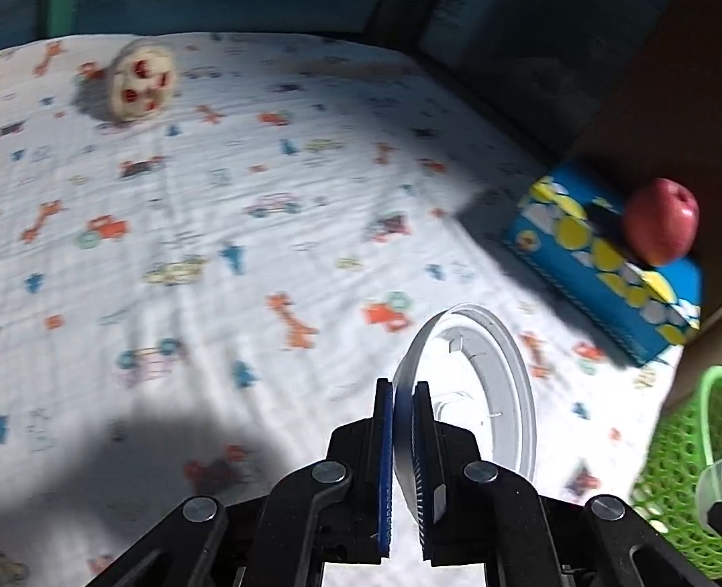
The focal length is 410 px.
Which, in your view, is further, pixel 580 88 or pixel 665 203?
pixel 580 88

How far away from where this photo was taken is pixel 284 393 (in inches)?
10.14

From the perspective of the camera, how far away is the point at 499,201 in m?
0.485

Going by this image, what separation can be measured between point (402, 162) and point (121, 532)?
449mm

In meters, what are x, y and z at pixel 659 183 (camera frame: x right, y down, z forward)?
(0.286, -0.107, 0.312)

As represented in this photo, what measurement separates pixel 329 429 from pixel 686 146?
0.498 metres

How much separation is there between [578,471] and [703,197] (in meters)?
0.368

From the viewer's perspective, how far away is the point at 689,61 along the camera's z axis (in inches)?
12.29

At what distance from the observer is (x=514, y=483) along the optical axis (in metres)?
0.072

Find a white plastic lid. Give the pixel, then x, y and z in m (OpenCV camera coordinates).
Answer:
(482, 390), at (0.054, 0.044, 0.176)

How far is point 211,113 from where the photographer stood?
0.421 metres

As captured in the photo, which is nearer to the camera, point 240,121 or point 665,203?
point 665,203

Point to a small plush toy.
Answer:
(141,76)

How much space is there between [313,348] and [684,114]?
489mm

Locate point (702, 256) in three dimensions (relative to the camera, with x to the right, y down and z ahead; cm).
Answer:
(42.8, -4.6, 38.8)

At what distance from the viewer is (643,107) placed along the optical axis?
15.06 inches

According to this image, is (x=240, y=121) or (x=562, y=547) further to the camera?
(x=240, y=121)

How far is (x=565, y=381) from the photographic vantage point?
32.8 cm

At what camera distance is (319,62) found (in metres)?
0.567
